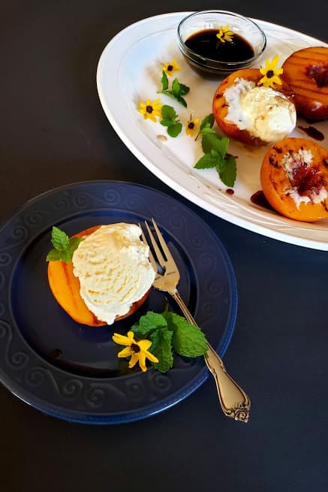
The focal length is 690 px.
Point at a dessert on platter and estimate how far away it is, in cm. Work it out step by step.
Position in the image: (254, 108)
Endpoints: (215, 93), (295, 125)
Span in the image = sqrt((295 - 215)**2 + (125 - 93)**2) = 86 px
Physical span ~ 7.5 cm
Depth = focal length * physical span / span in the image = 690 * 7.5 / 86 = 60.2 cm
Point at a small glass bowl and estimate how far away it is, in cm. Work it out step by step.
Position in the image: (215, 24)
Endpoints: (178, 34), (266, 43)
Span in the image = sqrt((266 - 178)**2 + (43 - 34)**2) = 88 px
Physical span ~ 8.9 cm
Depth = focal length * physical span / span in the image = 690 * 8.9 / 88 = 69.8 cm
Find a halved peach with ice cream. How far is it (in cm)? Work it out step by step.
Position in the image: (73, 289)
Endpoints: (48, 264), (122, 318)
Span in the image = sqrt((122 - 48)**2 + (318 - 264)**2) = 92 px
Physical span ~ 6.2 cm
Depth = focal length * physical span / span in the image = 690 * 6.2 / 92 = 46.5 cm
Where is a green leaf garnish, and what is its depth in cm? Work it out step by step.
Position in the image: (170, 337)
Endpoints: (133, 324), (206, 350)
Span in the image = sqrt((206 - 133)**2 + (350 - 324)**2) = 77 px
Physical span ~ 5.0 cm
Depth = focal length * physical span / span in the image = 690 * 5.0 / 77 = 44.8 cm
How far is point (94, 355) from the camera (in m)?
0.456
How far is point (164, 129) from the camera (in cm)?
62.5
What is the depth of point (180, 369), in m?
0.446
